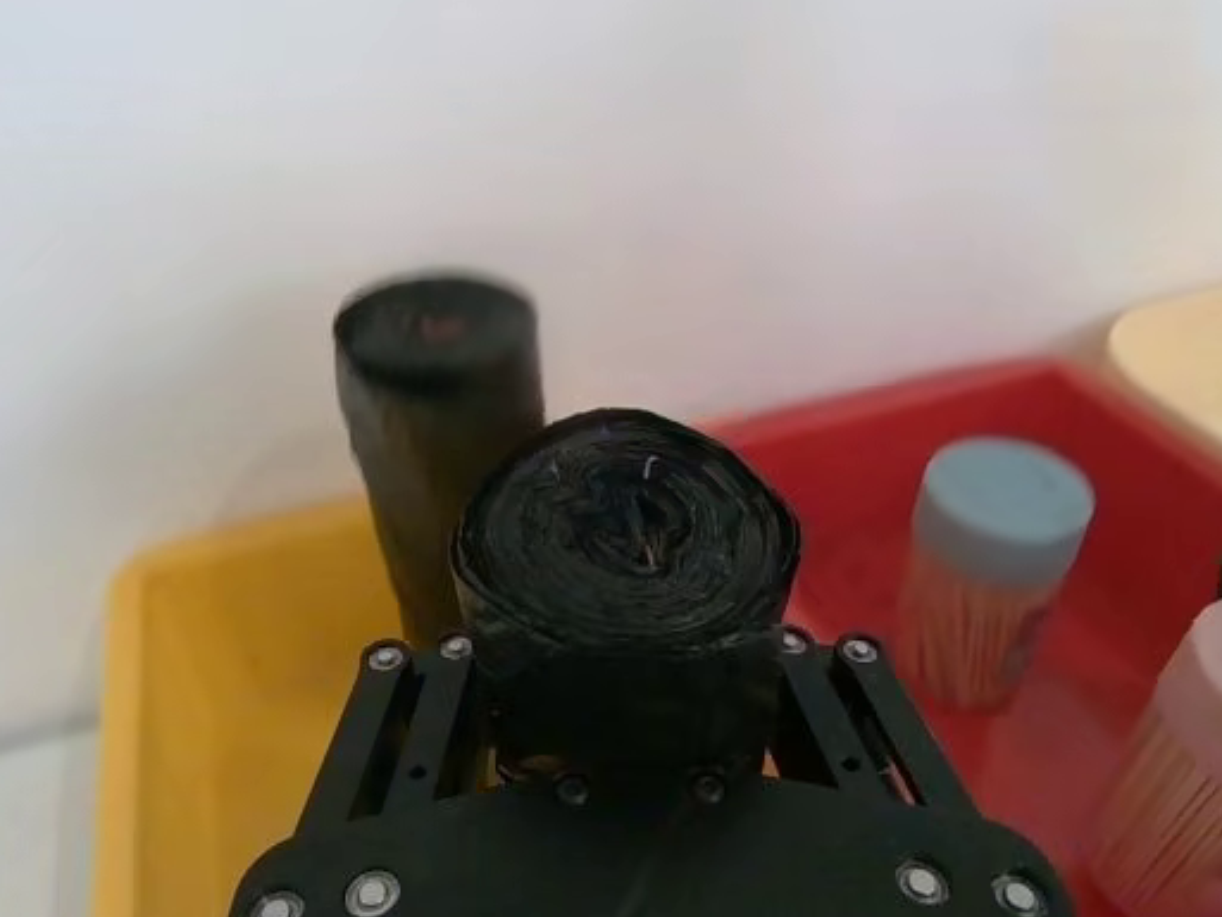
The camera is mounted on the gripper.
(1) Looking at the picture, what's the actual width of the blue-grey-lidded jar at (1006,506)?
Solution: 4.6 centimeters, roughly.
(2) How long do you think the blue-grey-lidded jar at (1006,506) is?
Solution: 9.6 centimeters, roughly.
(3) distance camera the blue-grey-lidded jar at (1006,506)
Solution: Looks like 29.5 centimeters.
